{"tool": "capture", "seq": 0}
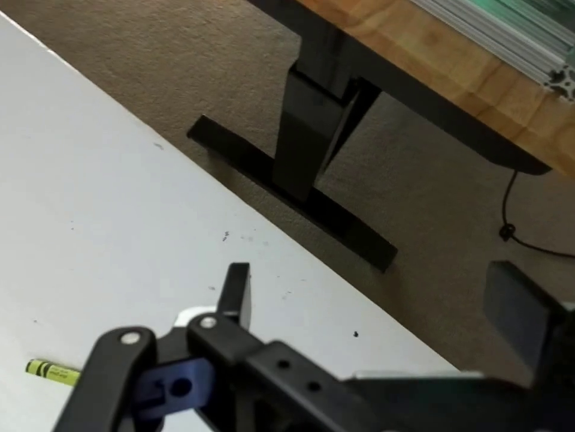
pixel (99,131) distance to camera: 12.9 in.
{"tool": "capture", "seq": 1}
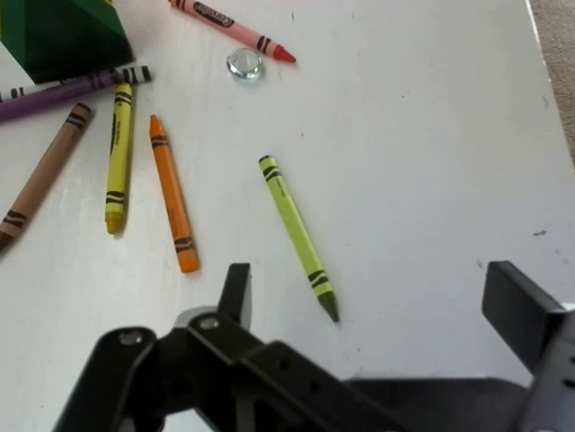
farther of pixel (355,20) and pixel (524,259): Pixel (355,20).
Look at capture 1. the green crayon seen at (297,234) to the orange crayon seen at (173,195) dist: 2.6 in.
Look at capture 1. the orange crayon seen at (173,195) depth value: 8.8 in.
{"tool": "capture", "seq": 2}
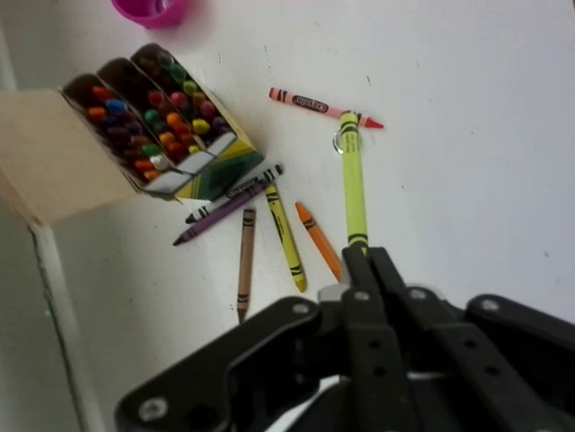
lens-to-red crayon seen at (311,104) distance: 13.4 in.
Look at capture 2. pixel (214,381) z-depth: 3.6 in.
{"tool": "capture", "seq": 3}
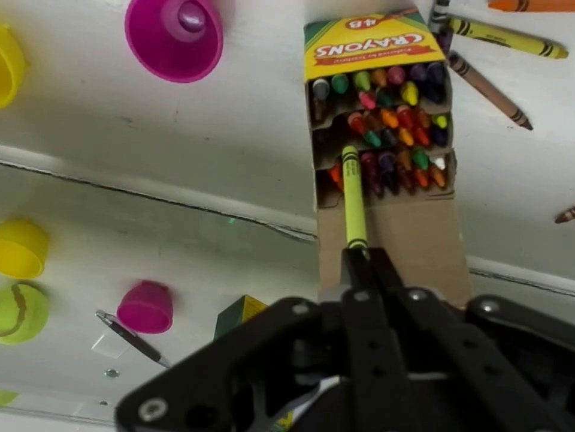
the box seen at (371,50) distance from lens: 9.5 in.
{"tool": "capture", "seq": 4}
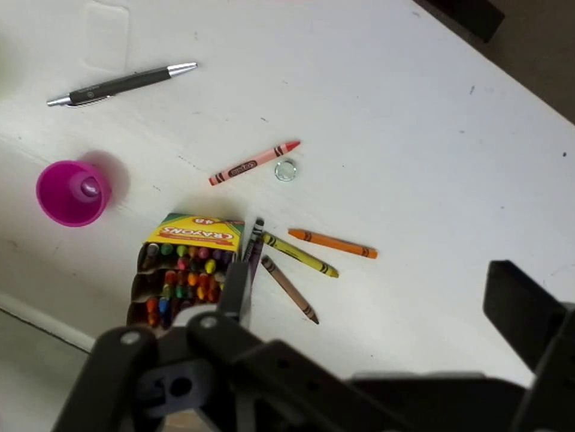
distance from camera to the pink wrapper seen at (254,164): 16.2 in.
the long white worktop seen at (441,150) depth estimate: 16.4 in.
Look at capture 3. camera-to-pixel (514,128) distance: 13.4 in.
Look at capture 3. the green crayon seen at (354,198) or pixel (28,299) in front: The green crayon seen at (354,198).
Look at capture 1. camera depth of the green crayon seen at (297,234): 8.6 in.
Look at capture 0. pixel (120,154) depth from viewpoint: 12.7 in.
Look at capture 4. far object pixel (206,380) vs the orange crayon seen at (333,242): The orange crayon seen at (333,242).
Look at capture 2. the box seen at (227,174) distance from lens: 12.4 in.
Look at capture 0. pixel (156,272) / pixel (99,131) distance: 4.5 in.
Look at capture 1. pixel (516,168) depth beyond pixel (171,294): 1.2 in.
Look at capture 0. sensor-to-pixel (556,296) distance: 50.2 in.
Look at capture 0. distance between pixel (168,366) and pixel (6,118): 11.7 in.
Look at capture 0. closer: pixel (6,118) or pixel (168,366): Pixel (168,366).
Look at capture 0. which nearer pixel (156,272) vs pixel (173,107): Pixel (156,272).
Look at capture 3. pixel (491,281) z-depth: 18.0 in.
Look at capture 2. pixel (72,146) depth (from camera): 8.8 in.
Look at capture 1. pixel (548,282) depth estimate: 8.6 in.
